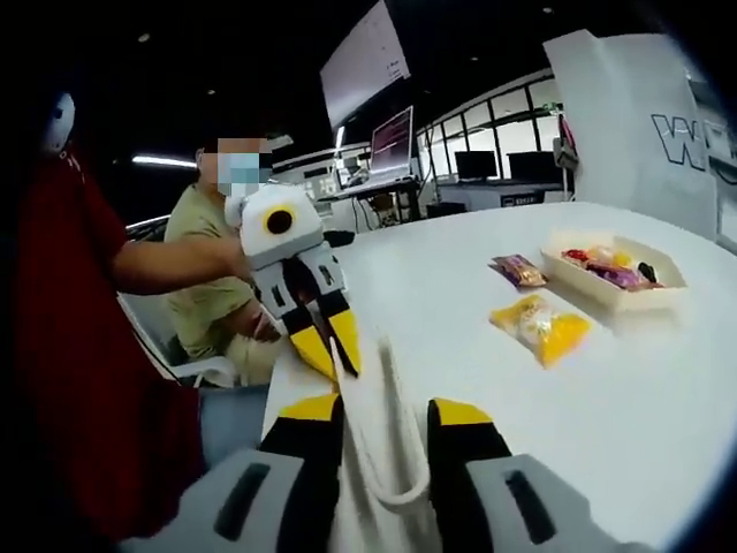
The spot at <336, 110> to the purple packet at <521, 271>, how far?
=> About 103 cm.
The yellow food packet at <541, 325> to the spot at <298, 356>, how far?
=> About 20 cm.
The spot at <572, 363> to the spot at <259, 373>, how far?
=> About 58 cm.
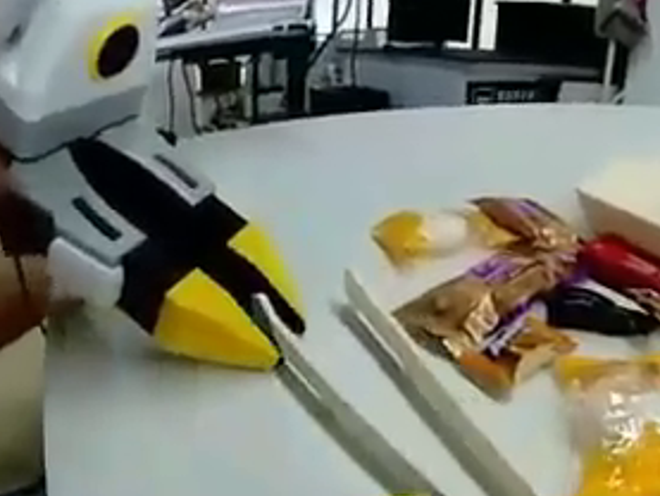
The spot at <570, 468> to the spot at <394, 423>, how far?
=> About 6 cm.
The spot at <422, 268> to the spot at <539, 439>, how far?
=> About 13 cm.
The spot at <415, 432> to the spot at <134, 487>, how far?
=> About 10 cm.
